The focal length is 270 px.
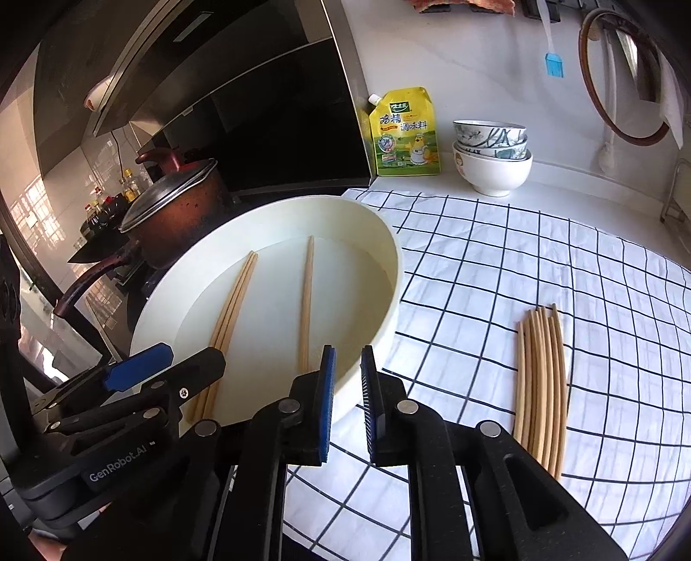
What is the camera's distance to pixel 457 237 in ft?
1.027

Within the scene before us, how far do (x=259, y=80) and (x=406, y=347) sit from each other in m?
0.536

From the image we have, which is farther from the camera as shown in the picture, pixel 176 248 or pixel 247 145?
pixel 247 145

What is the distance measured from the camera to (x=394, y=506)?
5.59 inches

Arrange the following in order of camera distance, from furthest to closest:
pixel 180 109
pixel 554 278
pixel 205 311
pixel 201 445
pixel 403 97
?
1. pixel 180 109
2. pixel 403 97
3. pixel 205 311
4. pixel 554 278
5. pixel 201 445

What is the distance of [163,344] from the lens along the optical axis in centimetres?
15.9

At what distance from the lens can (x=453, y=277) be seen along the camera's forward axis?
0.273m

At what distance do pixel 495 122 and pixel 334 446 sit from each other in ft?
1.714

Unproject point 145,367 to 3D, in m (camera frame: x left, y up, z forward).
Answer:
(0.140, -0.051, 0.141)

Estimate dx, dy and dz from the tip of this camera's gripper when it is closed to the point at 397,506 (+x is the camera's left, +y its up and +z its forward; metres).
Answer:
(-0.034, -0.114, 0.013)

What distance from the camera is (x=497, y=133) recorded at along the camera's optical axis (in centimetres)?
26.5

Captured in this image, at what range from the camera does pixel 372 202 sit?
402mm

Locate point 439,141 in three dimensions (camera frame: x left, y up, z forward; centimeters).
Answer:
(-17.4, 28.9, 41.7)

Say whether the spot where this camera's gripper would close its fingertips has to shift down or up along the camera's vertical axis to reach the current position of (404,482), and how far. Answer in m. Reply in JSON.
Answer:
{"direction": "down", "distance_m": 0.099}

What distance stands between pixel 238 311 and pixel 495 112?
0.515m

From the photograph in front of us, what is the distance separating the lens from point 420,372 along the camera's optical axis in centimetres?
21.3

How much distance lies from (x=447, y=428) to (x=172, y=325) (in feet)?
1.075

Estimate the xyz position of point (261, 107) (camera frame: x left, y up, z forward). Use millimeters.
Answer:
(175, 382, 422)

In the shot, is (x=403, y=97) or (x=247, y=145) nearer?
(x=403, y=97)

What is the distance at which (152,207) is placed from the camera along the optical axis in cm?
26.0

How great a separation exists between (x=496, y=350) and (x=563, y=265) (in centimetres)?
15.8

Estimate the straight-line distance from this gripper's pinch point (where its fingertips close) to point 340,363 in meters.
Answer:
0.084

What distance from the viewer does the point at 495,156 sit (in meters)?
0.295

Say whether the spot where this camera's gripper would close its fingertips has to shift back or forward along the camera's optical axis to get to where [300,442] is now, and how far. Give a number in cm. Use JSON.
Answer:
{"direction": "back", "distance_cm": 6.2}

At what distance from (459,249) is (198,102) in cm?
67.2

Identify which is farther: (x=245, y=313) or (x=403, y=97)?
(x=403, y=97)

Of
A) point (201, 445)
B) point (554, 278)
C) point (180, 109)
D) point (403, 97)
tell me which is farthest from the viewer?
point (180, 109)
